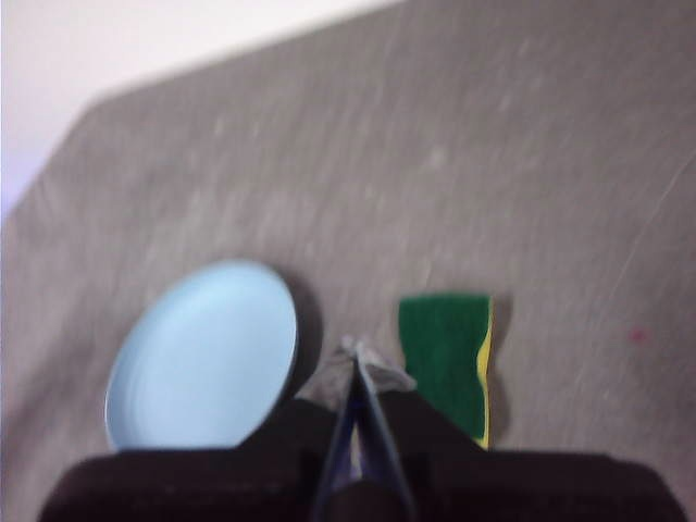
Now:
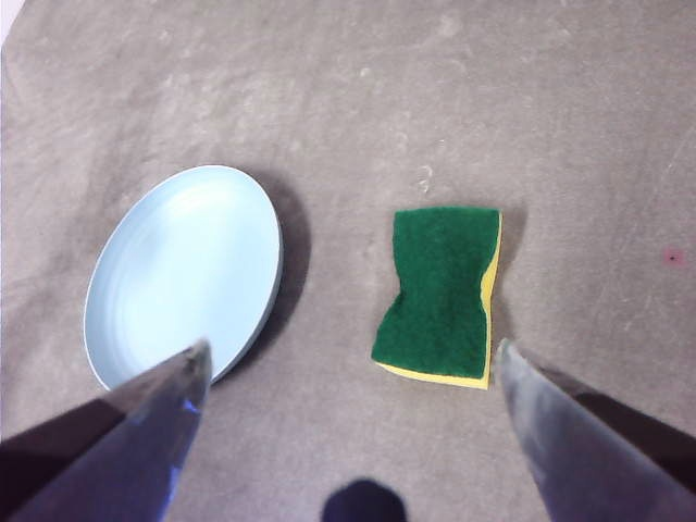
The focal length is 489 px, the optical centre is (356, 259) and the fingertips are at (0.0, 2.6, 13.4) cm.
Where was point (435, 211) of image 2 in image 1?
[434, 299]
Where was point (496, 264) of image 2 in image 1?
[489, 343]
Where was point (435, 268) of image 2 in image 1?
[437, 346]
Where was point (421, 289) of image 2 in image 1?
[425, 365]
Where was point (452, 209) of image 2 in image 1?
[449, 297]
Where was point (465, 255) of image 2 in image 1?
[462, 335]
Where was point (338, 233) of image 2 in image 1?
[348, 320]
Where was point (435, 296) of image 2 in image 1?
[438, 370]
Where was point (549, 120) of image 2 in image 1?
[525, 228]
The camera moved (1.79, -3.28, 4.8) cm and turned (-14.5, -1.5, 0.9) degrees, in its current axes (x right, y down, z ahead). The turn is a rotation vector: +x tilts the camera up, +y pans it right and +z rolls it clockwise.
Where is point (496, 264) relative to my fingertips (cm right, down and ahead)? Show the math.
Match in image 1: (489, 343)
Lens distortion: small
With the camera's turn undone = (489, 343) rotated by (14.5, 1.5, -0.9) degrees = (502, 216)
Shift in y = 216 - 264 = -48 px
Pixels from centre = 216 - 259 = -43 px
Depth = (focal length * move down - pixels from centre * move ahead) / shift = (489 * (-3.28) - (-43) * 4.8) / (-48) = (-1603.92 - (-206.4)) / (-48) = -1397.52 / (-48) = 29.1 cm
Right of the camera = (x - centre x) * depth / focal length = (496 - 356) * 29.1 / 489 = 8.3 cm
Down from the camera = (y - centre y) * depth / focal length = (264 - 259) * 29.1 / 489 = 0.3 cm
Offset = (right, down, depth) - fingertips = (8.3, 0.3, 29.1) - (0.0, 2.6, 13.4) = (8.3, -2.3, 15.7) cm
Is that point where the fingertips would close? no
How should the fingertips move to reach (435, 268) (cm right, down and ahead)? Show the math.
Match in image 1: (437, 346)
Lens distortion: small
With the camera's turn undone = (437, 346) rotated by (14.5, 1.5, -0.9) degrees = (450, 220)
Shift in y = 220 - 268 = -48 px
Pixels from centre = 220 - 259 = -39 px
Depth = (focal length * move down - pixels from centre * move ahead) / shift = (489 * (-3.28) - (-39) * 4.8) / (-48) = (-1603.92 - (-187.2)) / (-48) = -1416.72 / (-48) = 29.5 cm
Right of the camera = (x - centre x) * depth / focal length = (435 - 356) * 29.5 / 489 = 4.8 cm
Down from the camera = (y - centre y) * depth / focal length = (268 - 259) * 29.5 / 489 = 0.5 cm
Offset = (right, down, depth) - fingertips = (4.8, 0.5, 29.5) - (0.0, 2.6, 13.4) = (4.8, -2.1, 16.1) cm
Is that point where the fingertips would close? no
